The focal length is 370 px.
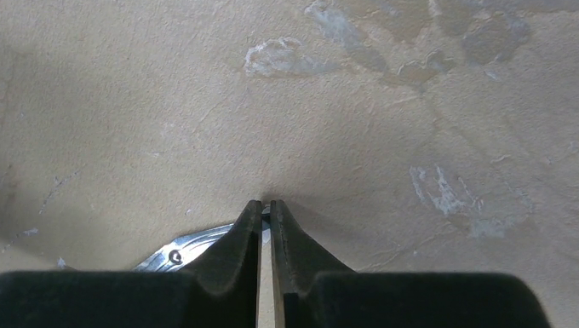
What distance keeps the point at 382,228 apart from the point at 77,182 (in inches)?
5.35

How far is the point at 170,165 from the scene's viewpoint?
153 millimetres

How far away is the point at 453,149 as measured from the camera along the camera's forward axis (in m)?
0.137

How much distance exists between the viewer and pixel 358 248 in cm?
15.7

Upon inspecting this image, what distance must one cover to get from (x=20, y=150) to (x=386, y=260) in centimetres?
16.9

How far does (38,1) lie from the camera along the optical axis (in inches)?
5.29

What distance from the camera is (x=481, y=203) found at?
0.469 ft

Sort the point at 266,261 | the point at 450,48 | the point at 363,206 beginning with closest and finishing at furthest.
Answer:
the point at 266,261
the point at 450,48
the point at 363,206

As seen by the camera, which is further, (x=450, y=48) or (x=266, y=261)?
(x=450, y=48)

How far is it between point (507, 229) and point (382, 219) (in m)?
0.047

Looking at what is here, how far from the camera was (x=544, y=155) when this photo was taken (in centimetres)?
13.4

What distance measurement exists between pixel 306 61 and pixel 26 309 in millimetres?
116

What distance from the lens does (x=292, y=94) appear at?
0.448ft

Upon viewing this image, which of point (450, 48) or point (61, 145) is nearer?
point (450, 48)

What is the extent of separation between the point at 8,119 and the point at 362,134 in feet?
0.495

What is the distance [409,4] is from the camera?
12.1cm

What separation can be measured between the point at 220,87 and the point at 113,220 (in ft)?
0.274

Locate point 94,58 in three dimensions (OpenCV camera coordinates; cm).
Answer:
(-7.6, -4.1, 14.0)

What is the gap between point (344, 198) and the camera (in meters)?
0.150

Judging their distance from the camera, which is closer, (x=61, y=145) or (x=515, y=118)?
(x=515, y=118)

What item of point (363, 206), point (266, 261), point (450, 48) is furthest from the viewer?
point (363, 206)

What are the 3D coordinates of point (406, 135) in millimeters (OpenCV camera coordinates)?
(42, -10, 137)

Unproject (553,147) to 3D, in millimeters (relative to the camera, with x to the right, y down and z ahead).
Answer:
(92, -6, 133)
